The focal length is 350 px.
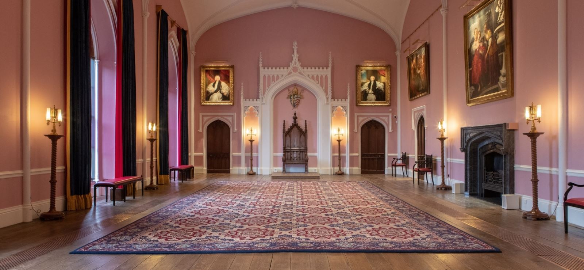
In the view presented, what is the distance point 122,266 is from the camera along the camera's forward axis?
12.4 feet

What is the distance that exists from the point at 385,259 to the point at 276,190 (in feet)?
19.9

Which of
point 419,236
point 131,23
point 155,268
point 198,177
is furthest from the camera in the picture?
point 198,177

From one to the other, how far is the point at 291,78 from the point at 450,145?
7143mm

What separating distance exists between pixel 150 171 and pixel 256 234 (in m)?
6.65

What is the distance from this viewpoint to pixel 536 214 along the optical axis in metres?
6.04

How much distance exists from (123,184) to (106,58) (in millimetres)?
3524

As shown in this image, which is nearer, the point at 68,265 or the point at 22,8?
the point at 68,265

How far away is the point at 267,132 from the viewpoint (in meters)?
15.1

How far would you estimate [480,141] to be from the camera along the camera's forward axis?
863cm

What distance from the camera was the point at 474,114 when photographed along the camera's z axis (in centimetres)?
888

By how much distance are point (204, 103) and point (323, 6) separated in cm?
660

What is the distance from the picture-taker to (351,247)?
438 cm

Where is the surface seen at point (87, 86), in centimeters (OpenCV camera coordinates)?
(-413, -99, 716)

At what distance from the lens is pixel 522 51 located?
7.03 meters

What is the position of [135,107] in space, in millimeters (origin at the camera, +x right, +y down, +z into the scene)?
(-4228, -752, 9602)

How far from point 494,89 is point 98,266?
8149 mm

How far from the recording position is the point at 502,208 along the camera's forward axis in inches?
281

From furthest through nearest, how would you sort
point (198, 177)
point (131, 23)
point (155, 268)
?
point (198, 177)
point (131, 23)
point (155, 268)

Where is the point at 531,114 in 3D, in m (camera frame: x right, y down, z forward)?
(4.22, -0.37, 6.23)

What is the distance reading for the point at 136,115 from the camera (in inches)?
388

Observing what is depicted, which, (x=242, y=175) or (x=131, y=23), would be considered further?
(x=242, y=175)

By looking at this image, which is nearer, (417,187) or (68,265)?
(68,265)
